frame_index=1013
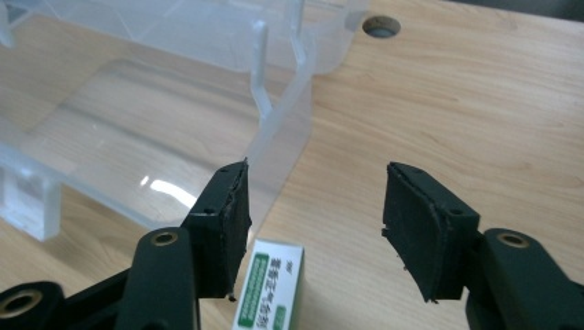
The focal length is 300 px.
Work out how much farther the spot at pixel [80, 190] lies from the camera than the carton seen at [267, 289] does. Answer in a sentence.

Seen from the camera, the spot at pixel [80, 190] lies further off than the carton seen at [267, 289] by about 3.4 cm.

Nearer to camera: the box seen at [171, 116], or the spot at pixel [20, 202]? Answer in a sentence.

When the box seen at [171, 116] and the spot at pixel [20, 202] are compared by distance to the camera, the closer is the spot at pixel [20, 202].

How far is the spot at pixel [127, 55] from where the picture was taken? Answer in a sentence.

Seen from the camera, the spot at pixel [127, 55] lies at a depth of 40.8 cm.

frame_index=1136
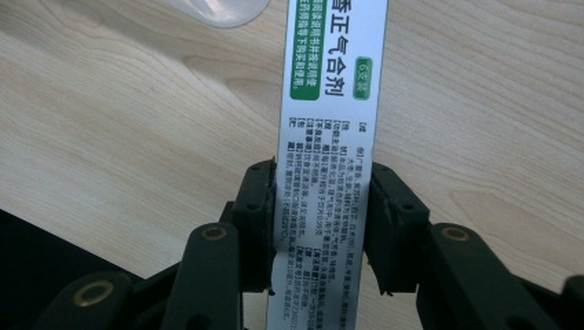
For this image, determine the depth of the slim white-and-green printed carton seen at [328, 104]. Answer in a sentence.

The image puts the slim white-and-green printed carton seen at [328, 104] at a depth of 8.8 cm.

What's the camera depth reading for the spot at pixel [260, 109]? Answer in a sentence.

Measured from the camera, the spot at pixel [260, 109] is 17.7 cm away.

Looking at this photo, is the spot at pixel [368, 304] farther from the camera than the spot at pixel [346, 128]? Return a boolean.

True

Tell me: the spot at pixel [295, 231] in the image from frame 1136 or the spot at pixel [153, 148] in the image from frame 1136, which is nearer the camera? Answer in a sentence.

Of the spot at pixel [295, 231] in the image from frame 1136 and the spot at pixel [153, 148] in the image from frame 1136, the camera is closer to the spot at pixel [295, 231] in the image from frame 1136.

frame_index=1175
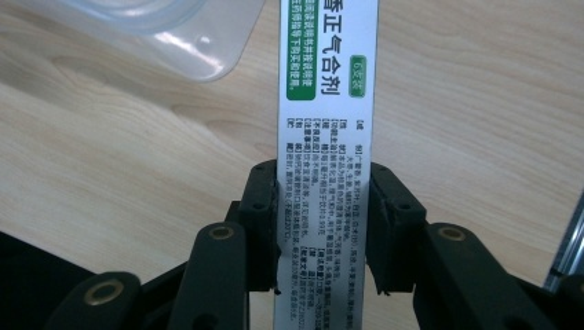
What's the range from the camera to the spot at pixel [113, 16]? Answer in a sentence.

In camera coordinates, the spot at pixel [113, 16] has a depth of 22.1 cm.

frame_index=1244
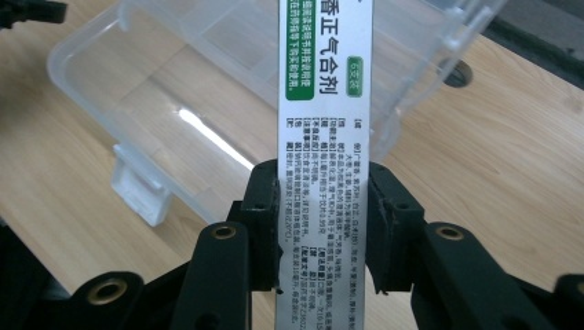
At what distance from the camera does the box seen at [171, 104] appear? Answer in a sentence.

Looking through the camera, the box seen at [171, 104] is about 39.5 cm away.

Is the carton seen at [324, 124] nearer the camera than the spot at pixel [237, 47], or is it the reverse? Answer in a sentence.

In the comparison between the carton seen at [324, 124] and the spot at pixel [237, 47], the closer to the camera is the carton seen at [324, 124].

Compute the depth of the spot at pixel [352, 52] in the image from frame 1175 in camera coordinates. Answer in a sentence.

Along the camera's viewing axis, the spot at pixel [352, 52] in the image from frame 1175 is 8.9 cm out.

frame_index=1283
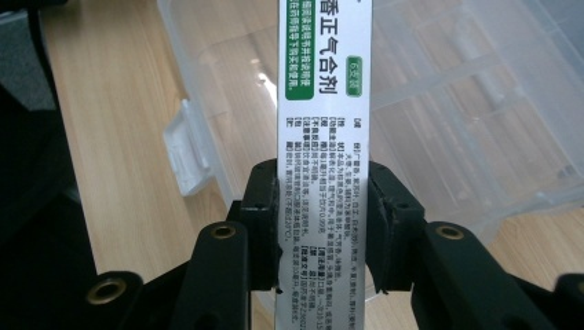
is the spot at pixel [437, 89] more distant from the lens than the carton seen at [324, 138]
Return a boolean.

True

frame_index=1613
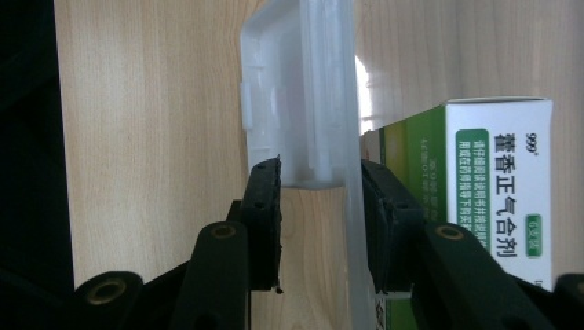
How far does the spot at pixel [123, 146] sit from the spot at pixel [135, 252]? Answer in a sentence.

Taking depth into account, the spot at pixel [135, 252] and the spot at pixel [123, 146] are 6.4 cm apart.

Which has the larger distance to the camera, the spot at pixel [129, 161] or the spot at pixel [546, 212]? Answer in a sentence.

Between the spot at pixel [129, 161] and the spot at pixel [546, 212], the more distant from the lens is the spot at pixel [129, 161].

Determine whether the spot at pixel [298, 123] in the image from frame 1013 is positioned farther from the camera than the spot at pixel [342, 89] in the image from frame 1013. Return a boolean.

False

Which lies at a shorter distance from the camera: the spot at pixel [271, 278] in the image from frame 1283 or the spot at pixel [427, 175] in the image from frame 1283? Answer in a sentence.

From the camera's viewpoint, the closer of the spot at pixel [271, 278] in the image from frame 1283 and the spot at pixel [427, 175] in the image from frame 1283 is the spot at pixel [271, 278] in the image from frame 1283.

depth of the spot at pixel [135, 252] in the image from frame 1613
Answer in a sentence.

The estimated depth of the spot at pixel [135, 252] in the image from frame 1613 from the camera is 18.0 cm.

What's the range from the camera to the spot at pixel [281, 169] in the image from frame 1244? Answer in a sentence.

Relative to the camera, the spot at pixel [281, 169] in the image from frame 1244 sits at a depth of 9.2 cm.

